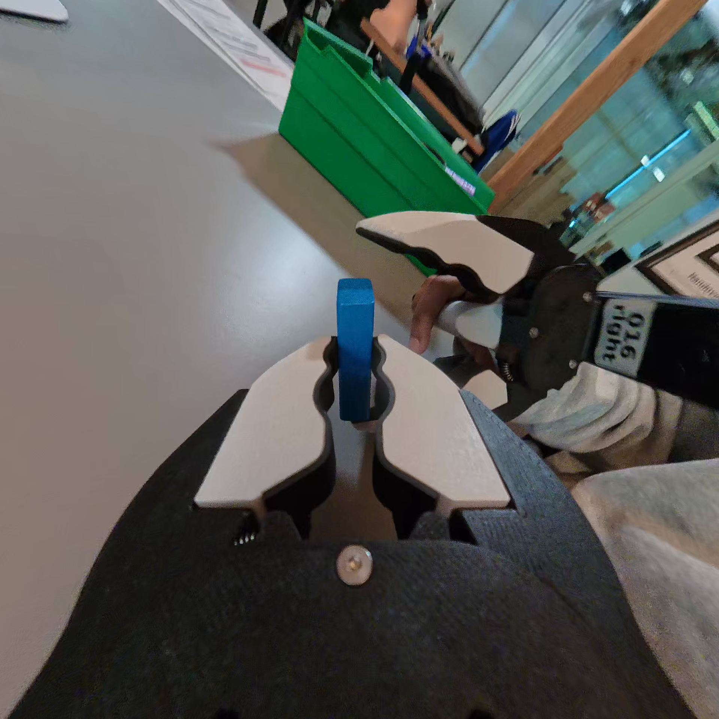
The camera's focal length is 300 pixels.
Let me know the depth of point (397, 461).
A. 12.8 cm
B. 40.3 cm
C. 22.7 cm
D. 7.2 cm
D.
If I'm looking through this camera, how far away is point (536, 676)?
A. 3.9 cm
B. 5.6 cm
A.
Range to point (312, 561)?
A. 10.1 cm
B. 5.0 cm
B.
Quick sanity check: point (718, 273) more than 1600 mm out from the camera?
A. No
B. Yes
A.
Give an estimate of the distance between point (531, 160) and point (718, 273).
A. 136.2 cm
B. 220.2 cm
B.
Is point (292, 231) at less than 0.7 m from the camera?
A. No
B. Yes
B.
